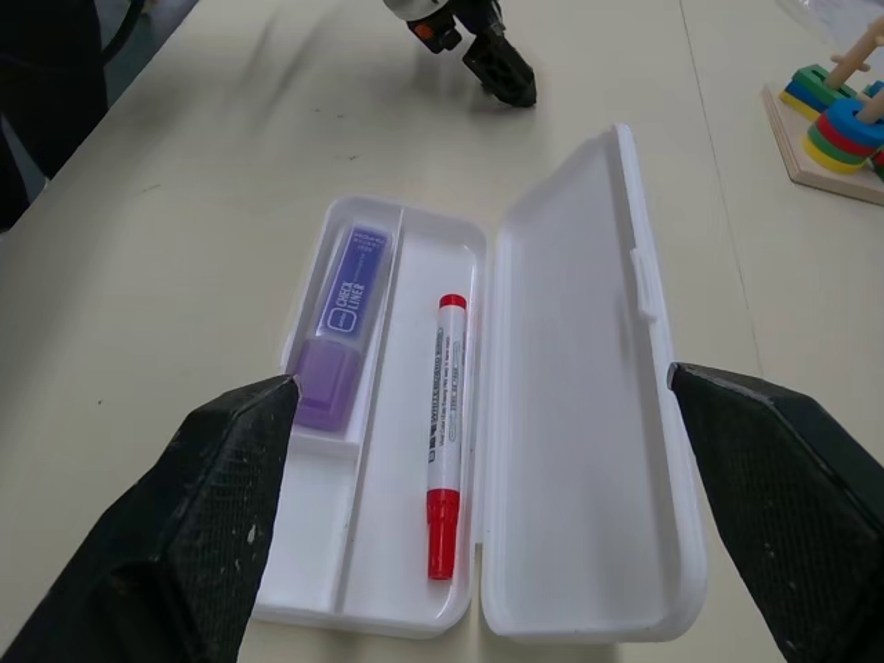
From the image, the width of the purple marker near (333,351) is estimated at 2.4 cm.
Of the two, the case near (578,493) and the red marker near (444,489), the one nearest the camera is the case.
Depth comparison of the purple marker near (333,351) and the lid near (597,555): the farther is the purple marker.
